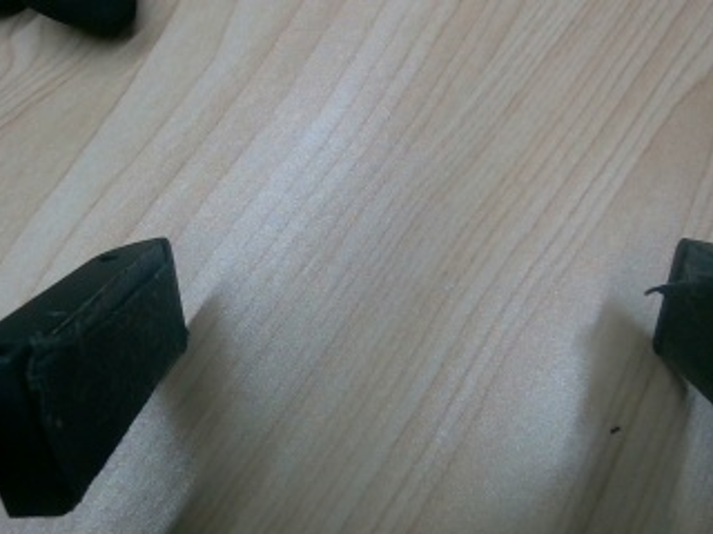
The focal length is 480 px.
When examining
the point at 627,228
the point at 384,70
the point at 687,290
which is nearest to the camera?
the point at 687,290

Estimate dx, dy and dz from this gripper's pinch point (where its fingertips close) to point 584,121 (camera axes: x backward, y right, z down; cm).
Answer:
(-0.2, 3.8, -4.2)

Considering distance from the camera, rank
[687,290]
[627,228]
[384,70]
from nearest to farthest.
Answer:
[687,290] → [627,228] → [384,70]

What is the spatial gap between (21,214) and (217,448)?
0.226 ft

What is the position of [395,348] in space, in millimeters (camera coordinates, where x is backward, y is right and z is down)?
(-94, 8, 16)

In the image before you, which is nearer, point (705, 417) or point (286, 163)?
point (705, 417)

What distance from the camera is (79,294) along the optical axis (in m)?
0.064

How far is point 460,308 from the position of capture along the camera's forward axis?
0.317 feet

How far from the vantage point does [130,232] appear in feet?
0.349

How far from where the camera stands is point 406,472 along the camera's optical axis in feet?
0.280

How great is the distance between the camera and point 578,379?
90 mm

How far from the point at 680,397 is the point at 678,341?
0.056 feet

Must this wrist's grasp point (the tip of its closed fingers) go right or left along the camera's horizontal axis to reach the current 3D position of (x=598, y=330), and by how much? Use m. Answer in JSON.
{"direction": "right", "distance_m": 0.031}

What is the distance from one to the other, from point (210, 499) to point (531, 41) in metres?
0.130

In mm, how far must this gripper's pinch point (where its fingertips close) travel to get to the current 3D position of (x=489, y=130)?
42

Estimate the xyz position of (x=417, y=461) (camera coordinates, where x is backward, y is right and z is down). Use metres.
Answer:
(-0.086, 0.011, 0.035)

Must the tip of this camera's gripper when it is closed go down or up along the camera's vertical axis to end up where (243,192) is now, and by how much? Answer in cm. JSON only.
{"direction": "up", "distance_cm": 2.3}

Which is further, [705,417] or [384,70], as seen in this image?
[384,70]

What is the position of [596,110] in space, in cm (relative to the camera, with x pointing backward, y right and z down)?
(-11.5, 5.9, -3.9)

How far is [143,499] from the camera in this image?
86 mm

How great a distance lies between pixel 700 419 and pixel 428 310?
55 mm

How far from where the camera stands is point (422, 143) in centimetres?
11.2

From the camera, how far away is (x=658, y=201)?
0.104 metres

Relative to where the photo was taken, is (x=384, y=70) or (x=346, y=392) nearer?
(x=346, y=392)

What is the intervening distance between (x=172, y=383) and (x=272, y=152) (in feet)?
0.180

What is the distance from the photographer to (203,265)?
103mm
